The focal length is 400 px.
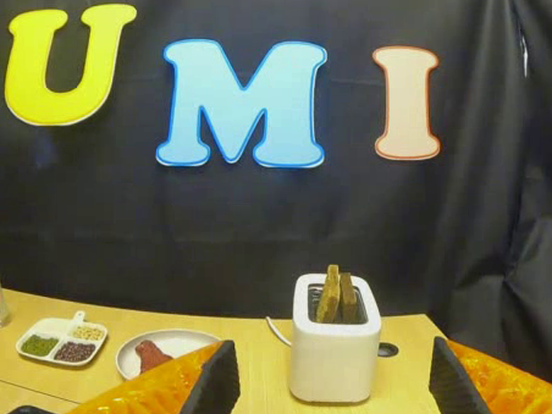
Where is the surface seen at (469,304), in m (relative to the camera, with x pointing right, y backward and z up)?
(0.456, -0.832, -0.277)

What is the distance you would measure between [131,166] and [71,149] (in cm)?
14.7

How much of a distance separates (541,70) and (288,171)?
0.693m

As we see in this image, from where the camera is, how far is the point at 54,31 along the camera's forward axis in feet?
2.248

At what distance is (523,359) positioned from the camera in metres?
0.717

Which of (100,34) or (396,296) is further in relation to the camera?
(396,296)

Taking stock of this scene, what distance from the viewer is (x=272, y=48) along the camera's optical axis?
2.539ft

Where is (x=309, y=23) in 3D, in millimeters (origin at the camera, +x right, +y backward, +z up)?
(63, -779, 461)

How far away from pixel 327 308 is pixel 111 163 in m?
0.558

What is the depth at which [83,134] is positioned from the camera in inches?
29.51

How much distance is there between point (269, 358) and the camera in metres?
0.626

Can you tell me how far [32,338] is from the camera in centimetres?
58.8

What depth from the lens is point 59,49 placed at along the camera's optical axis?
70.4 centimetres

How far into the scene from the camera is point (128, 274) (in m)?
0.812

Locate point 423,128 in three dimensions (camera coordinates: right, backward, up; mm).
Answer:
(329, -820, 200)

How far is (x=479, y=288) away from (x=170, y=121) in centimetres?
82.9

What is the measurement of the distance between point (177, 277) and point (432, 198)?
24.00 inches

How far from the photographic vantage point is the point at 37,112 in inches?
28.12

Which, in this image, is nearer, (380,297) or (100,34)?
(100,34)

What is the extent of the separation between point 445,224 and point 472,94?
0.363 metres
